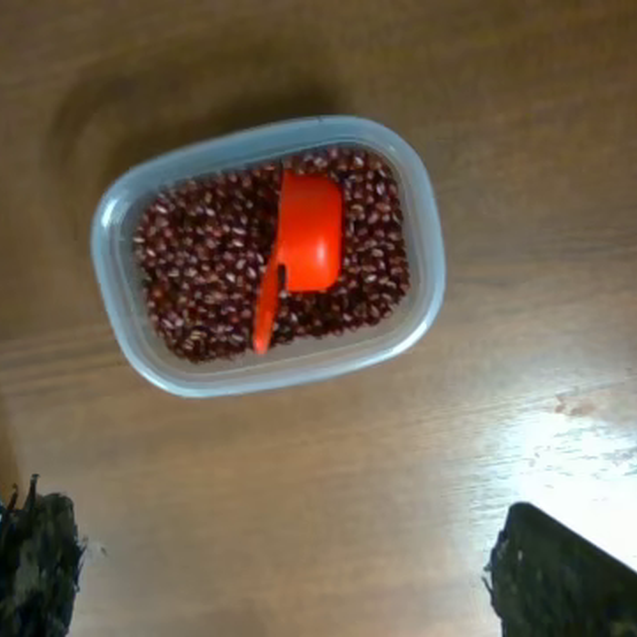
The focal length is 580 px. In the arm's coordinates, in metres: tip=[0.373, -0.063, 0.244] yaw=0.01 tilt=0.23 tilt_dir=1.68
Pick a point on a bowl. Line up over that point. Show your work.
Bowl: pixel (312, 360)
Going straight down, the gripper lands at: (305, 306)
Offset right in the picture ≈ 0.004 m
Offset up in the picture ≈ -0.023 m
Picture right, in the arm's axes = (cos(yaw), sin(yaw)) = (cos(0.01), sin(0.01)) = (1.000, 0.010)
Picture up, in the arm's axes = (-sin(yaw), cos(yaw)) = (-0.010, 1.000)
Move = offset right × picture right + offset up × picture up = 0.004 × (1.000, 0.010) + (-0.023) × (-0.010, 1.000) = (0.004, -0.023) m
New position = tip + move = (0.373, -0.063) + (0.004, -0.023) = (0.377, -0.086) m
Length of the move = √(0.004² + (-0.023)²) = 0.023 m
Already lined up (within 0.02 m)? 0.023 ≥ 0.02, so no
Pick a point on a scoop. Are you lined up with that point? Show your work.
Scoop: pixel (308, 236)
Going straight down, the gripper lands at: (305, 306)
Offset right in the picture ≈ 0.001 m
Offset up in the picture ≈ 0.037 m
Picture right, in the arm's axes = (cos(yaw), sin(yaw)) = (cos(0.01), sin(0.01)) = (1.000, 0.010)
Picture up, in the arm's axes = (-sin(yaw), cos(yaw)) = (-0.010, 1.000)
Move = offset right × picture right + offset up × picture up = 0.001 × (1.000, 0.010) + 0.037 × (-0.010, 1.000) = (0.001, 0.037) m
New position = tip + move = (0.373, -0.063) + (0.001, 0.037) = (0.374, -0.026) m
Length of the move = √(0.001² + 0.037²) = 0.037 m
Lined up (within 0.02 m)? 0.037 ≥ 0.02, so no
